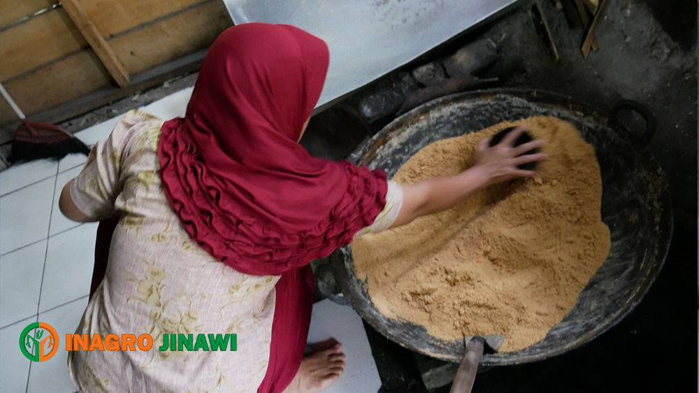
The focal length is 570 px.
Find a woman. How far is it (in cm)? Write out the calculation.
Pixel: (235, 222)
Edges: (81, 390), (326, 47)
Span in pixels = sqrt((326 - 81)^2 + (390 - 47)^2) = 422 px
Physical span ≈ 79.5 cm
Depth = focal length * physical span / span in pixels = 570 * 79.5 / 422 = 107.4 cm
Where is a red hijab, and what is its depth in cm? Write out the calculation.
Pixel: (263, 157)
Edges: (233, 27), (286, 270)
Span in pixels = sqrt((286 - 233)^2 + (270 - 27)^2) = 249 px
Physical span ≈ 44.8 cm
Depth = focal length * physical span / span in pixels = 570 * 44.8 / 249 = 102.6 cm
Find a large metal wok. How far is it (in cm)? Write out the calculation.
Pixel: (618, 210)
Edges: (353, 160), (669, 233)
Span in pixels = sqrt((669 - 353)^2 + (233 - 160)^2) = 324 px
Physical span ≈ 76.2 cm
Depth = focal length * physical span / span in pixels = 570 * 76.2 / 324 = 134.1 cm
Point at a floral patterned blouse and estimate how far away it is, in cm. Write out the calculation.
Pixel: (168, 281)
Edges: (107, 138), (213, 390)
Span in pixels = sqrt((213 - 107)^2 + (390 - 138)^2) = 273 px
Physical span ≈ 54.2 cm
Depth = focal length * physical span / span in pixels = 570 * 54.2 / 273 = 113.2 cm
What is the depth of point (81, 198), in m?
1.240
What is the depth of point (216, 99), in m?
1.005
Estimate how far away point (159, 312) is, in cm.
108.5
